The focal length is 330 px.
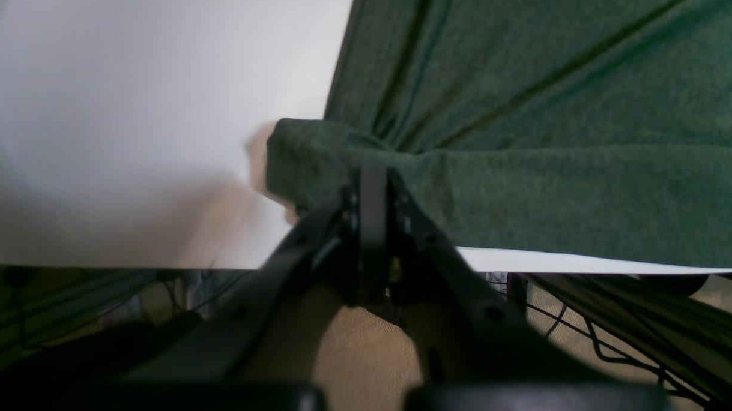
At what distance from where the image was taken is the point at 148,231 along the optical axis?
0.640ft

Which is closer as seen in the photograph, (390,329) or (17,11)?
(17,11)

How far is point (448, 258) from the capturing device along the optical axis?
0.08 m

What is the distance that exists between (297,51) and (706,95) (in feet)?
0.77

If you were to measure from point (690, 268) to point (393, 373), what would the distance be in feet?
3.11

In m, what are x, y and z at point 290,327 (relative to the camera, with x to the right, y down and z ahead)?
(-0.017, 0.027, 0.072)

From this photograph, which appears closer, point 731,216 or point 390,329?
point 731,216

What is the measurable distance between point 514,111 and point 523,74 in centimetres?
2.1

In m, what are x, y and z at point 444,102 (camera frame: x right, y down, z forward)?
(0.045, -0.059, 0.186)

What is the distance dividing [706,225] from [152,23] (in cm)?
34.0

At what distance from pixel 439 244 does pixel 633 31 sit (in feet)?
0.63

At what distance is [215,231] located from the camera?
0.19 m

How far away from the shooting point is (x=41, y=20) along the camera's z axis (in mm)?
194

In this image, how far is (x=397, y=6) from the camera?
185 mm

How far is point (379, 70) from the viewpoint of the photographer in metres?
0.19

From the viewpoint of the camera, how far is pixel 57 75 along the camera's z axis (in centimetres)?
19.4

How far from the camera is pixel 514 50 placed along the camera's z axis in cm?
18.2

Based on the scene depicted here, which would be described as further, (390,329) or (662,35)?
(390,329)

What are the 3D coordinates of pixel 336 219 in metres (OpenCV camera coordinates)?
(-0.009, 0.004, 0.096)

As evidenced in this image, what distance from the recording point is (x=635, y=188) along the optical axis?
7.05 inches

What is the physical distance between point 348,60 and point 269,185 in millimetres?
84
